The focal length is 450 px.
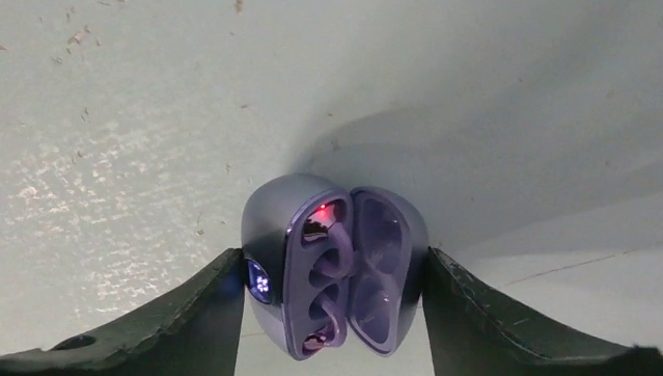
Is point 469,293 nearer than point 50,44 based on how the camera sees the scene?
Yes

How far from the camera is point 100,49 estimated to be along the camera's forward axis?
138mm

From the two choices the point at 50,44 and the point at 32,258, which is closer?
the point at 50,44

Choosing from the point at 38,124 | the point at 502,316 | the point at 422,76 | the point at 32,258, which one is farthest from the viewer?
the point at 32,258

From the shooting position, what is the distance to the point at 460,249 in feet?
0.487

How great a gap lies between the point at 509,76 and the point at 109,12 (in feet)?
0.376

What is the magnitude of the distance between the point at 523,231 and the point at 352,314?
6.0 centimetres

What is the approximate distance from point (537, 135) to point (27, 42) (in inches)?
6.19

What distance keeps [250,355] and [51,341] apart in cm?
10.9

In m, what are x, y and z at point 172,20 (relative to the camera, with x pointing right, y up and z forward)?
(-0.045, 0.048, 0.129)

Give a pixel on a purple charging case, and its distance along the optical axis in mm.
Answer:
(334, 266), 131 mm

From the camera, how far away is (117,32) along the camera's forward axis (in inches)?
5.27

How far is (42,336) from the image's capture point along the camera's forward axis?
0.223 metres

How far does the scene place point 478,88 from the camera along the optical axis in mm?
122

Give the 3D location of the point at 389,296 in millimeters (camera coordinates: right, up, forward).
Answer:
(17, -32, 132)

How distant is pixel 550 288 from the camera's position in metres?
0.149

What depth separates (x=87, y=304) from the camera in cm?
20.2

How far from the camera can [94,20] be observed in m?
0.133
